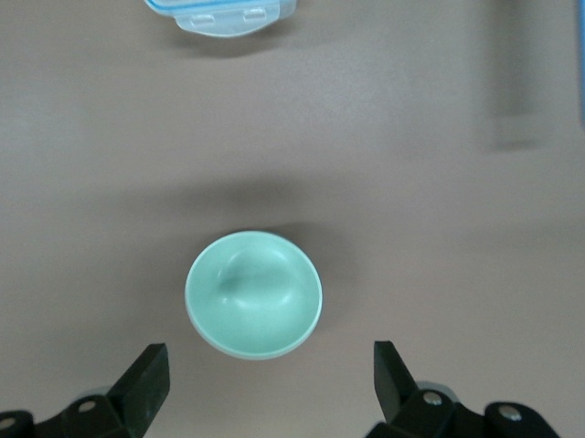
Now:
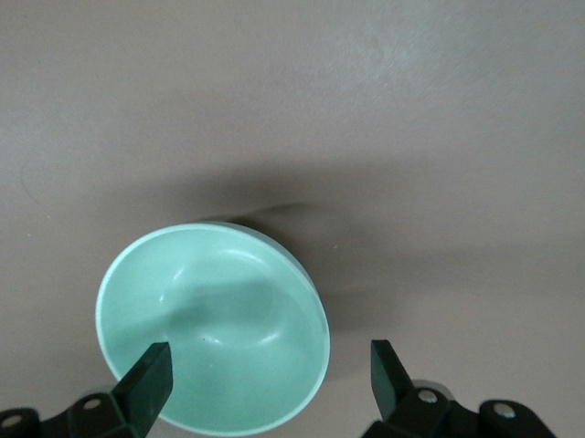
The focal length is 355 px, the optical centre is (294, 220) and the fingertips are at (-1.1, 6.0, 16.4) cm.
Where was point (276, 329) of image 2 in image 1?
[287, 295]
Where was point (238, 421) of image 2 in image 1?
[258, 348]
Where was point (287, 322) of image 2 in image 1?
[294, 290]
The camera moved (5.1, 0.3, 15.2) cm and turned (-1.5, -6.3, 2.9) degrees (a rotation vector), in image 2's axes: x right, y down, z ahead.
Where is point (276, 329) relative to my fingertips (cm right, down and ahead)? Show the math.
Match in image 1: (287, 295)
Lens distortion: small
With the camera's turn undone = (287, 295) rotated by (1.5, 6.3, -2.9) degrees = (330, 285)
Parallax in x = 330 - 276 = 54 px
Pixels from centre = 330 - 294 = 36 px
Depth = (focal length * move right - pixels from centre * move ahead) / parallax = (355 * 5.1 - 36 * 15.2) / 54 = (1810.5 - 547.2) / 54 = 1263.3 / 54 = 23.4 cm
Right of the camera = (x - centre x) * depth / focal length = (276 - 294) * 23.4 / 355 = -1.2 cm
Down from the camera = (y - centre y) * depth / focal length = (329 - 220) * 23.4 / 355 = 7.2 cm
Offset = (right, down, depth) - fingertips = (-1.2, 7.2, 23.4) - (-1.1, 6.0, 16.4) = (-0.1, 1.2, 7.0) cm
Is that point where the fingertips would close? no
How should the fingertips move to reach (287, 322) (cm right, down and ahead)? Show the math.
Match in image 1: (294, 290)
Lens distortion: small
With the camera's turn undone = (294, 290) rotated by (1.5, 6.3, -2.9) degrees = (336, 280)
Parallax in x = 336 - 287 = 49 px
Pixels from centre = 336 - 294 = 42 px
Depth = (focal length * move right - pixels from centre * move ahead) / parallax = (355 * 5.1 - 42 * 15.2) / 49 = (1810.5 - 638.4) / 49 = 1172.1 / 49 = 23.9 cm
Right of the camera = (x - centre x) * depth / focal length = (287 - 294) * 23.9 / 355 = -0.5 cm
Down from the camera = (y - centre y) * depth / focal length = (322 - 220) * 23.9 / 355 = 6.9 cm
Offset = (right, down, depth) - fingertips = (-0.5, 6.9, 23.9) - (-1.1, 6.0, 16.4) = (0.6, 0.9, 7.5) cm
Is that point where the fingertips would close? no
